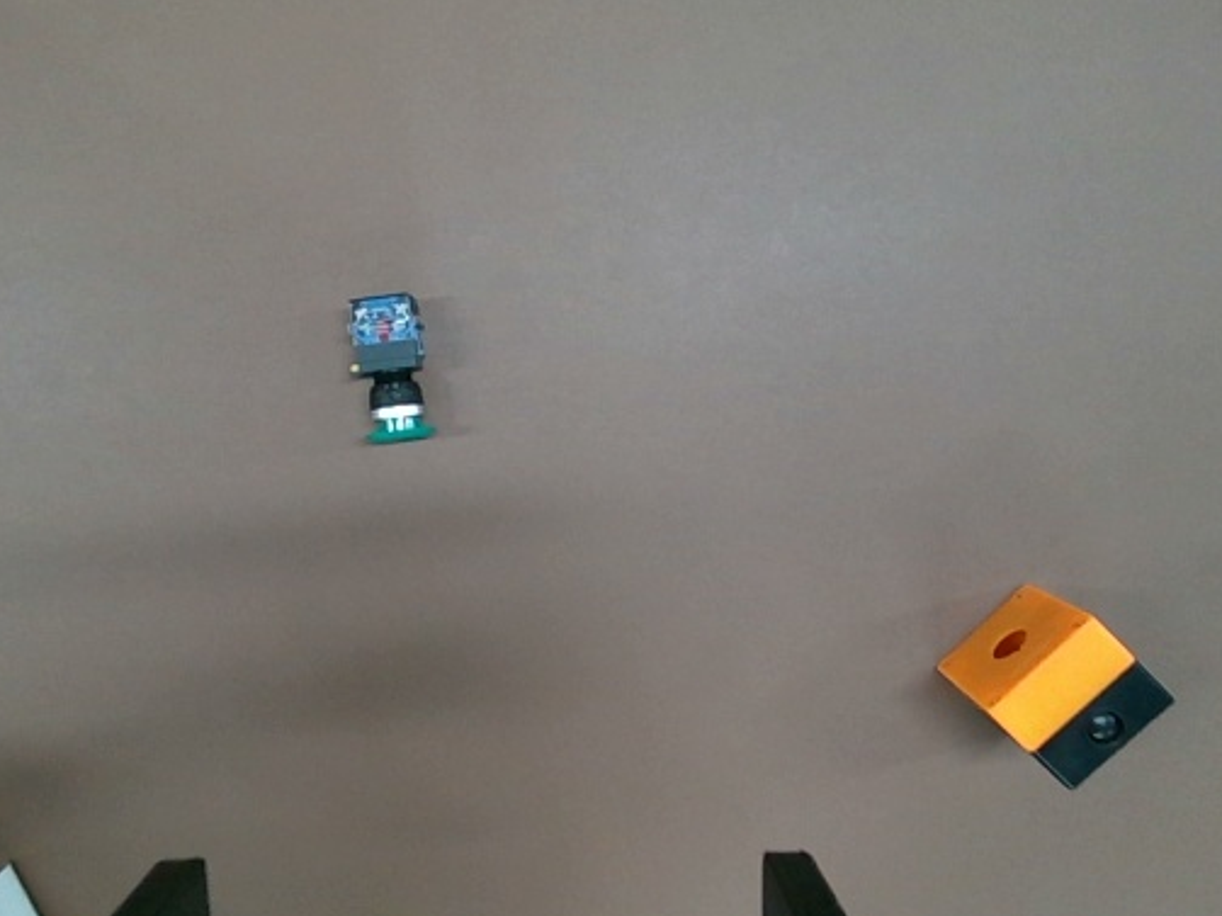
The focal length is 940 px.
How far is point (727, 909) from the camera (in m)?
0.590
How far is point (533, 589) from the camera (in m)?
0.554
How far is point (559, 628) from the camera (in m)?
0.558
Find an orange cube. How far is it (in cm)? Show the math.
Position in the image: (1053, 676)
Endpoints: (989, 615), (1121, 747)
Size in the image = √((1121 − 989)² + (747 − 615)²) = 187 px
Real size ≈ 9.6 cm
Distance = focal length × real size ÷ size in the image = 940 × 9.6 ÷ 187 = 48.3 cm
